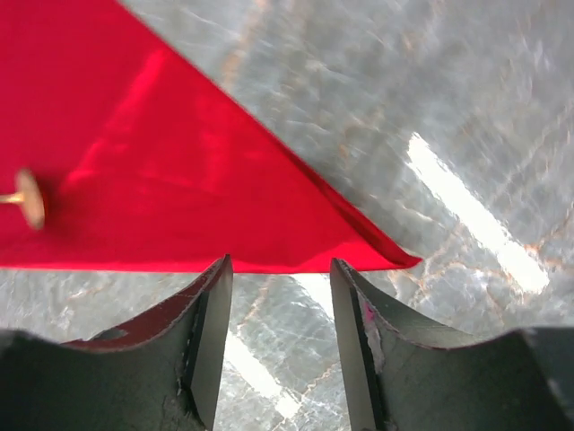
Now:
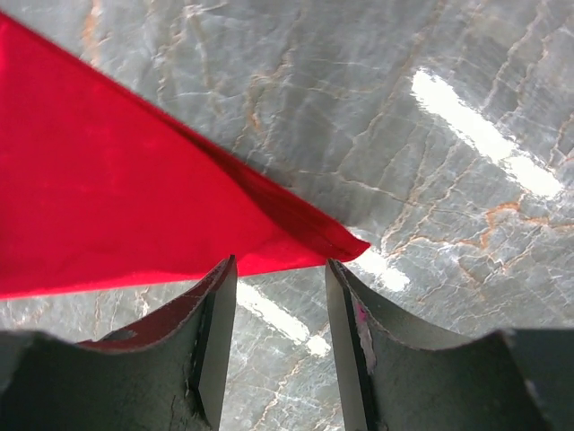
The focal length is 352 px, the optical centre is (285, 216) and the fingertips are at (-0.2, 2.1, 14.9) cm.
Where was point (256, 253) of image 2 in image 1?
[321, 257]
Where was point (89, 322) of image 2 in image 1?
[143, 304]
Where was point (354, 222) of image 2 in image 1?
[407, 243]
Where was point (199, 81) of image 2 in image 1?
[307, 115]
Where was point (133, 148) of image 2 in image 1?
[237, 156]
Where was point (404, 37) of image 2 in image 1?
[469, 110]
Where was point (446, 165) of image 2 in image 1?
[487, 207]
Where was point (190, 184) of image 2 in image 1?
[276, 191]
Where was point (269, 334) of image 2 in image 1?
[311, 335]
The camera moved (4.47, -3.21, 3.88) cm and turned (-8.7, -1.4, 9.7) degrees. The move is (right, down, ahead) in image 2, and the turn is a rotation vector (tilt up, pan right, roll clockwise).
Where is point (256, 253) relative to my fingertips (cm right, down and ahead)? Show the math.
Match in image 1: (321, 257)
Lens distortion: small
Corrected for the turn = (321, 257) rotated by (8.7, 1.4, -9.7) degrees = (331, 196)
Shift in x = 331 - 256 = 75 px
Pixels from centre = 331 - 285 = 46 px
Depth = (focal length * move right - pixels from centre * move ahead) / shift = (352 * 4.47 - 46 * 3.88) / 75 = (1573.44 - 178.48) / 75 = 1394.96 / 75 = 18.6 cm
Right of the camera = (x - centre x) * depth / focal length = (256 - 285) * 18.6 / 352 = -1.5 cm
Down from the camera = (y - centre y) * depth / focal length = (253 - 216) * 18.6 / 352 = 2.0 cm
Offset = (right, down, depth) - fingertips = (-1.5, 2.0, 18.6) - (-0.2, 2.1, 14.9) = (-1.3, -0.1, 3.7) cm
Between the fingers? no
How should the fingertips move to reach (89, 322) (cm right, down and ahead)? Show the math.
Match in image 1: (143, 304)
Lens distortion: small
Corrected for the turn = (143, 304) rotated by (8.7, 1.4, -9.7) degrees = (169, 269)
Shift in x = 169 - 89 = 80 px
Pixels from centre = 169 - 285 = -116 px
Depth = (focal length * move right - pixels from centre * move ahead) / shift = (352 * 4.47 - (-116) * 3.88) / 80 = (1573.44 - (-450.08)) / 80 = 2023.52 / 80 = 25.3 cm
Right of the camera: about -14.3 cm
Down from the camera: about 7.7 cm
Offset = (right, down, depth) - fingertips = (-14.3, 7.7, 25.3) - (-0.2, 2.1, 14.9) = (-14.1, 5.6, 10.4) cm
Between the fingers? no
